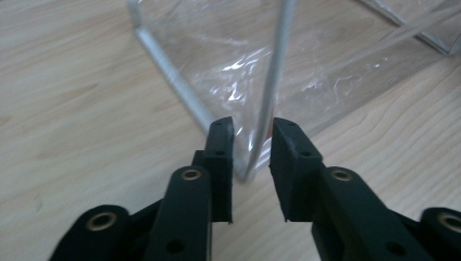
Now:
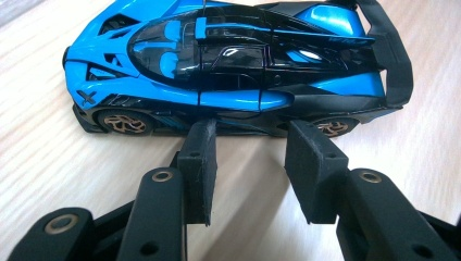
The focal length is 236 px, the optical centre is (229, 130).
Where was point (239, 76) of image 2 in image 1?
out of view
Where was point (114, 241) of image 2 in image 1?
on the gripper
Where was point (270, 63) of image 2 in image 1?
out of view
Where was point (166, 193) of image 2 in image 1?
on the gripper
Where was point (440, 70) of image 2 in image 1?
out of view
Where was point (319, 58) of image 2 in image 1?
out of view
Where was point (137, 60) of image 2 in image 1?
out of view
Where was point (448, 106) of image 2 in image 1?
out of view
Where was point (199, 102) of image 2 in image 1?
out of view
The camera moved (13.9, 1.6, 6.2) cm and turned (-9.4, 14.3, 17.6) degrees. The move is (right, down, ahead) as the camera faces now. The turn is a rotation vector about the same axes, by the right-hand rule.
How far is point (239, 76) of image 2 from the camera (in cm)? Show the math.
In image 1: out of view, so can't triangulate
Depth ≈ 8.8 cm
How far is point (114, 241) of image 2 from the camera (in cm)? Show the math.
In image 1: it moves with the camera, so can't triangulate
Depth ≈ 5.8 cm
